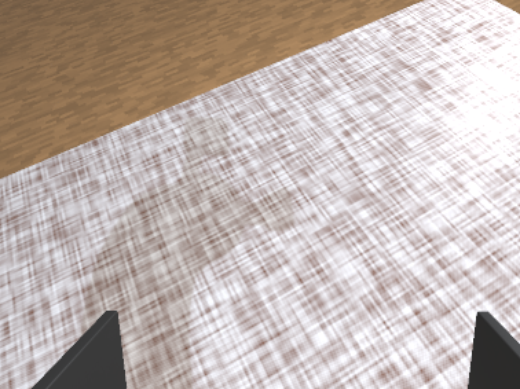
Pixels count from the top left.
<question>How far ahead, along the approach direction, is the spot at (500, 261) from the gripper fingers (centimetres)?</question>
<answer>22.3</answer>
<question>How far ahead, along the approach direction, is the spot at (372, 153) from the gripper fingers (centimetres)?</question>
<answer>32.6</answer>
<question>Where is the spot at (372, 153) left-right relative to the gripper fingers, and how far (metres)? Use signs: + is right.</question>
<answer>0.084</answer>
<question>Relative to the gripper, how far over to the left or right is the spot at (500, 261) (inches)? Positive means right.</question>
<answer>7.2</answer>
